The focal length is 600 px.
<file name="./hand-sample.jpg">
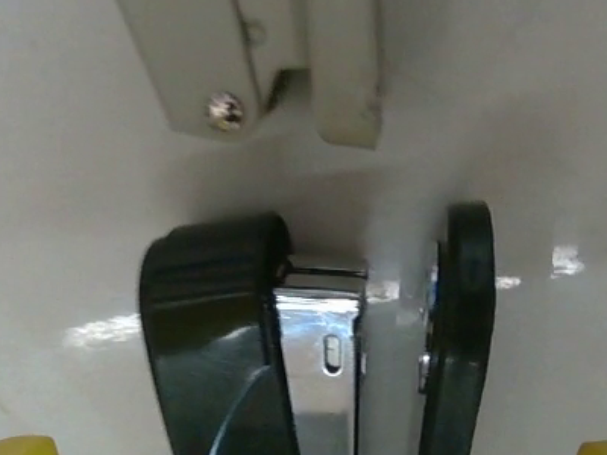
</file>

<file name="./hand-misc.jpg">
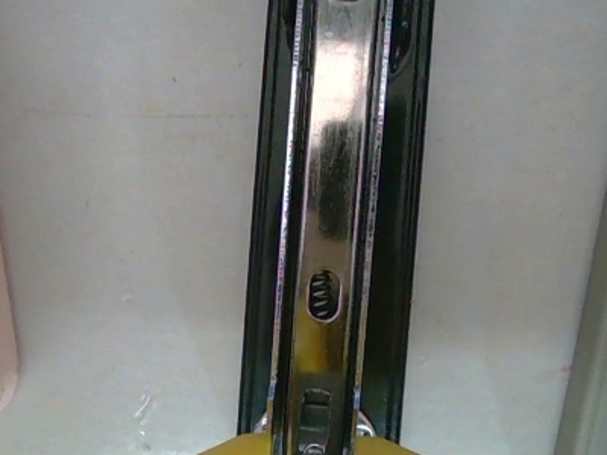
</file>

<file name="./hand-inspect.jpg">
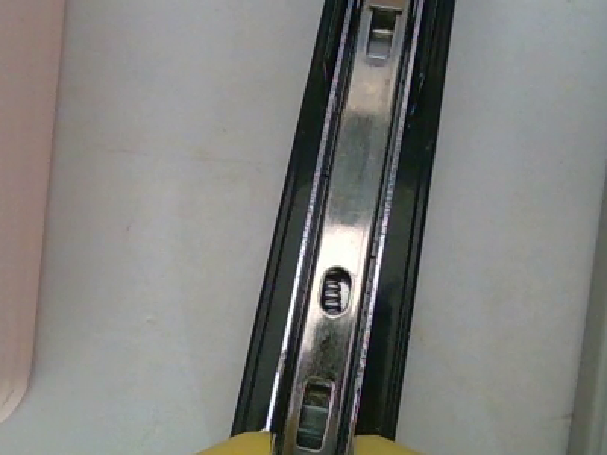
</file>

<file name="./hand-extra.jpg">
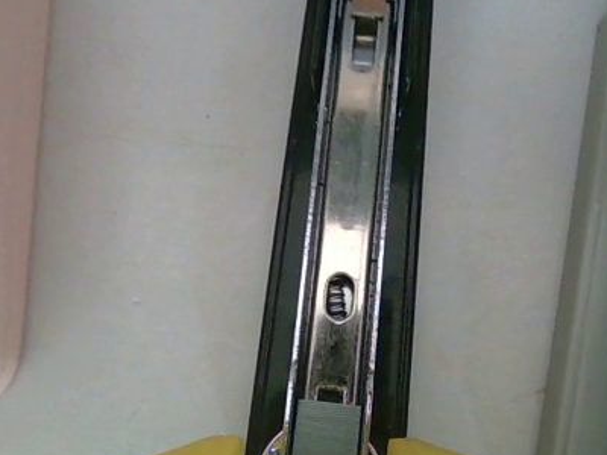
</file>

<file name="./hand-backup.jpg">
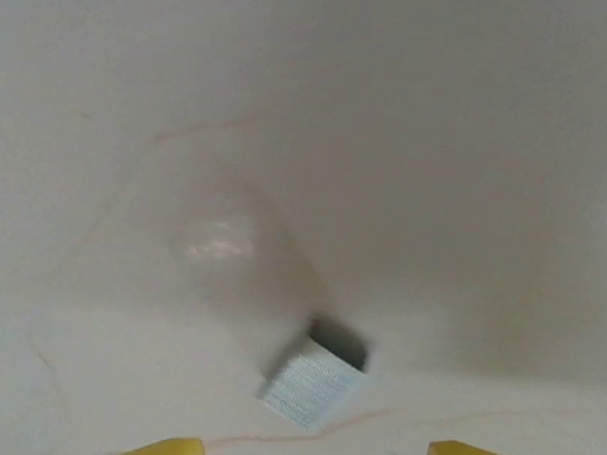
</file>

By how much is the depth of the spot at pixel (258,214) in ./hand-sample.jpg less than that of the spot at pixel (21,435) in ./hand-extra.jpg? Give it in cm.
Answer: 3.2
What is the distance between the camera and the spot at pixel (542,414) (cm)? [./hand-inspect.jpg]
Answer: 13.2
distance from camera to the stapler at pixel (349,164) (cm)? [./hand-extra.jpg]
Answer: 12.3
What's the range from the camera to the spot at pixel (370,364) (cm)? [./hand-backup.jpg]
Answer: 11.0
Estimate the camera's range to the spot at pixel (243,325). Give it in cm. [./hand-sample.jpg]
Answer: 10.1
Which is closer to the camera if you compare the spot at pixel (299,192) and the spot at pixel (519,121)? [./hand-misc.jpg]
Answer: spot at pixel (299,192)
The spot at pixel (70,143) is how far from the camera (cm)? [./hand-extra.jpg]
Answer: 16.0
